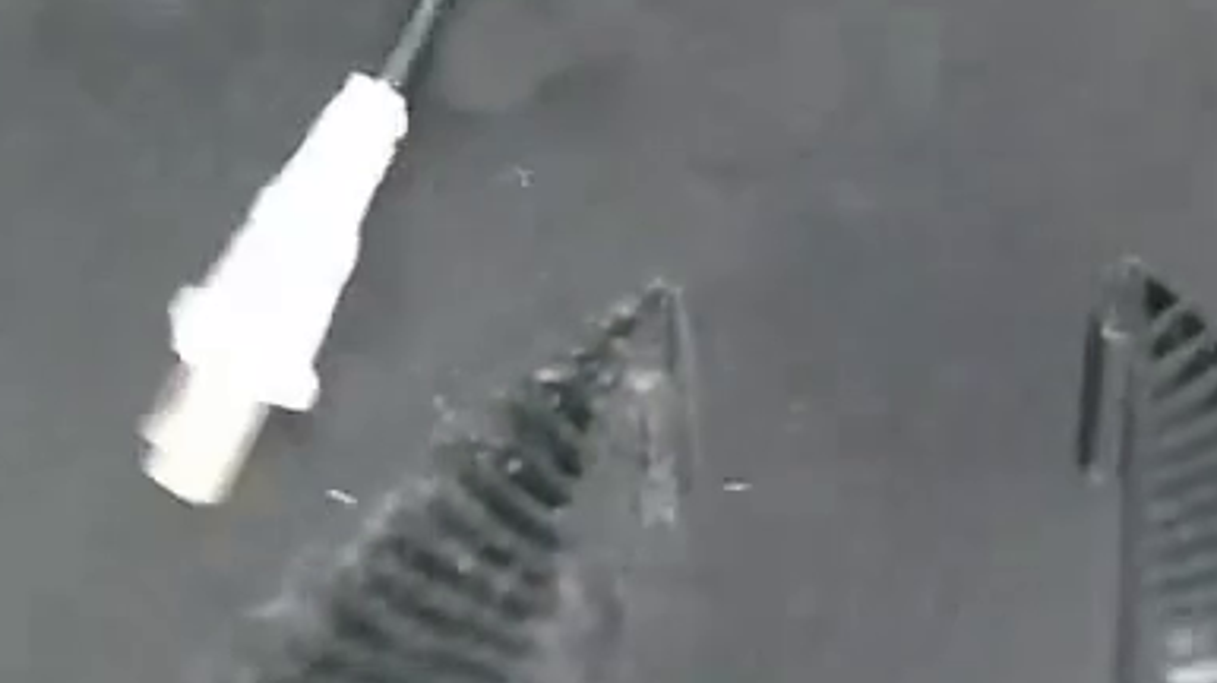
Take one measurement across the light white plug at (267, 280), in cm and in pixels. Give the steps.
Real size ≈ 5.4 cm
Opposite edges: (194, 501), (326, 105)
Size in the image = √((326 − 194)² + (501 − 105)²) = 417 px
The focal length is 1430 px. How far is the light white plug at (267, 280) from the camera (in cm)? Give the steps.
Depth = focal length × real size / size in the image = 1430 × 5.4 / 417 = 18.5 cm
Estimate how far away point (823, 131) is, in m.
0.22
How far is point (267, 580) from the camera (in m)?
0.19
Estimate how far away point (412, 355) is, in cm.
19.5
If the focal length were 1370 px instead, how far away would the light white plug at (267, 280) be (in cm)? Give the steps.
Depth = focal length × real size / size in the image = 1370 × 5.4 / 417 = 17.7 cm
